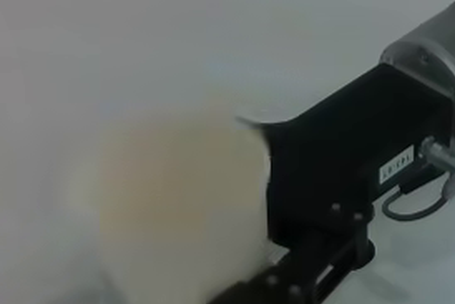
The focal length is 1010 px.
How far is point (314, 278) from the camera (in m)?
0.358
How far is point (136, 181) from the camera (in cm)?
36.5
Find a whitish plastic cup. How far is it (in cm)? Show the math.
Pixel: (181, 180)
Edge pixels: (98, 239), (266, 239)
Apparent size = 266 - 98 = 168 px
Real size ≈ 6.0 cm
Distance = focal length × real size / apparent size = 1010 × 6.0 / 168 = 36.1 cm
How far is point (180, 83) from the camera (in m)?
0.638
